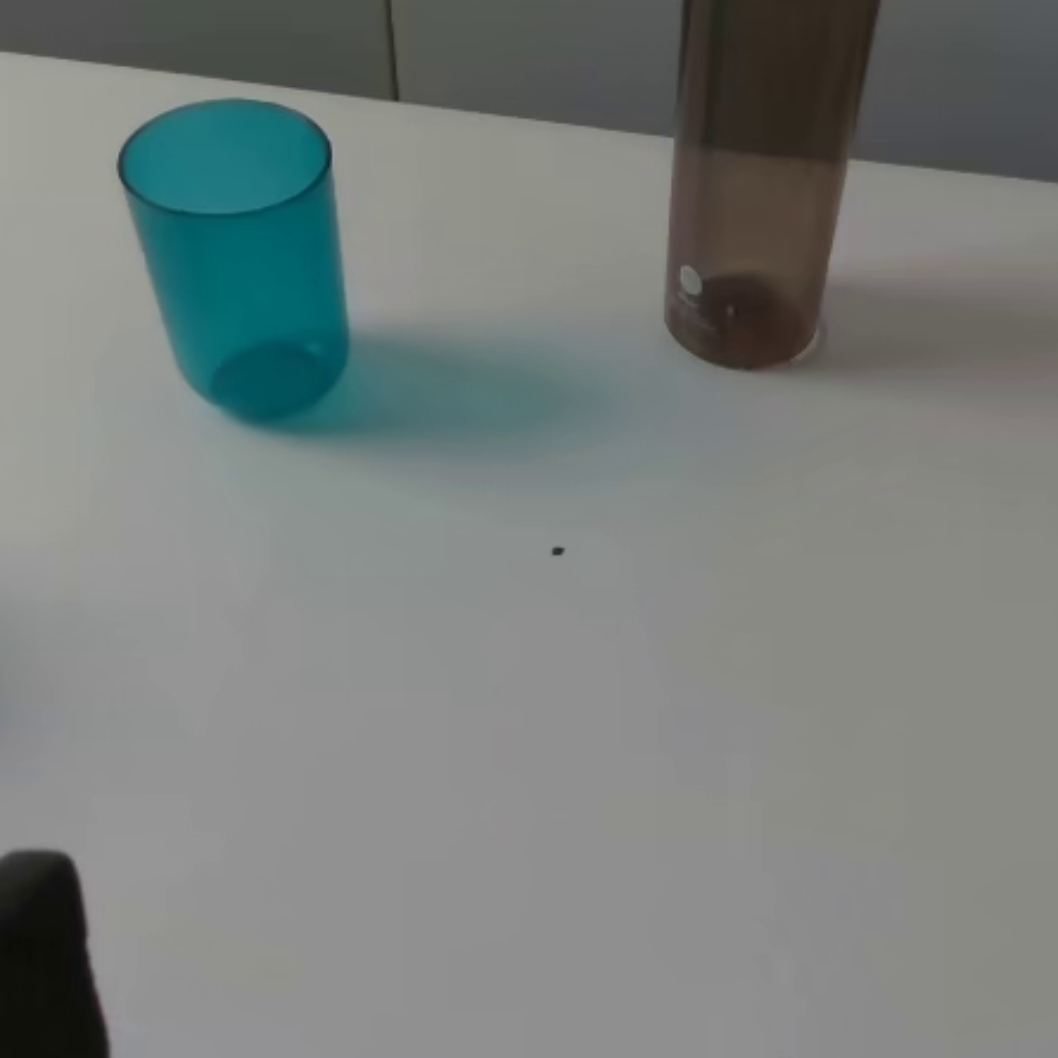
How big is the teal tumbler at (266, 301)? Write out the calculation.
Real size ≈ 11.5 cm
Edges: (207, 102), (299, 409)
Size in the image = √((299 − 207)² + (409 − 102)²) = 320 px
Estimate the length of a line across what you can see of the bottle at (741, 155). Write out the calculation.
Real size ≈ 6.1 cm
Edges: (677, 151), (845, 162)
Size in the image = √((845 − 677)² + (162 − 151)²) = 168 px
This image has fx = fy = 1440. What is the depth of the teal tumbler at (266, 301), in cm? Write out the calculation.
Distance = focal length × real size / size in the image = 1440 × 11.5 / 320 = 51.8 cm
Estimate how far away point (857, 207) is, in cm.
65.2
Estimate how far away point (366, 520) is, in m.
0.510
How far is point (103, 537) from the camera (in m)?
0.499
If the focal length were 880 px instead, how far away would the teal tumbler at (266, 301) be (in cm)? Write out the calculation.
Distance = focal length × real size / size in the image = 880 × 11.5 / 320 = 31.6 cm
